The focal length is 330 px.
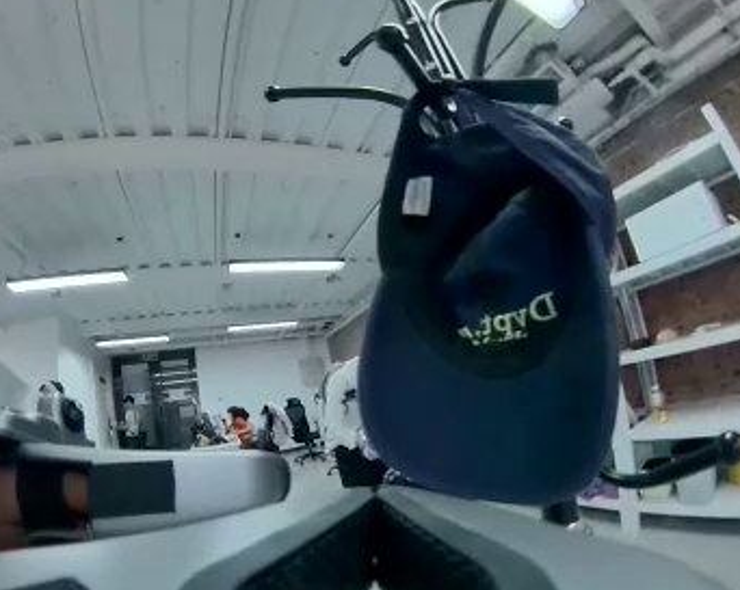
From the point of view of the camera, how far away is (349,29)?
4.801ft

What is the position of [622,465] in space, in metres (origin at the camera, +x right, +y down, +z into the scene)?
(1.361, 0.892, 1.343)

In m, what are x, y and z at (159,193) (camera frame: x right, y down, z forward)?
(-1.657, -0.829, 2.317)

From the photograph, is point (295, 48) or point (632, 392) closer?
point (295, 48)

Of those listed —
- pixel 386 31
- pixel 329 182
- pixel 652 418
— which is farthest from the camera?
pixel 329 182

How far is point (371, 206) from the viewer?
3.25 meters

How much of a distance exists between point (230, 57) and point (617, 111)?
2.39m

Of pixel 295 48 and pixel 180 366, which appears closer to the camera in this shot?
pixel 295 48

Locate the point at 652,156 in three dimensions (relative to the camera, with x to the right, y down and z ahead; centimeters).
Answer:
(185.3, -97.0, 170.2)

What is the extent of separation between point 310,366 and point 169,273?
271.2cm

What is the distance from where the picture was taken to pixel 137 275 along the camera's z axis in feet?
11.27

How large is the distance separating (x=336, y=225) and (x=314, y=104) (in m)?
1.64

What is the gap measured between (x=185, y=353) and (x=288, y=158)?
4.29 metres

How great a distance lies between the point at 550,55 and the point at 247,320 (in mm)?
4965

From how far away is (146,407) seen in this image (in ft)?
15.19

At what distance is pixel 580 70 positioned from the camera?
1.69 m

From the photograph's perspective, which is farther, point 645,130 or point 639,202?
point 645,130

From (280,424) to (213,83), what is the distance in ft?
14.46

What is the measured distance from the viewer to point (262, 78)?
1.66 meters

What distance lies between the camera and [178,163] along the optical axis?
1.88m

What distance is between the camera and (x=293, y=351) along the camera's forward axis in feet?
17.71

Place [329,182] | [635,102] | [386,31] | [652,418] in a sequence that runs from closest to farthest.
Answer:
[386,31], [652,418], [635,102], [329,182]

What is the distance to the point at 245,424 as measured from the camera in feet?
14.76
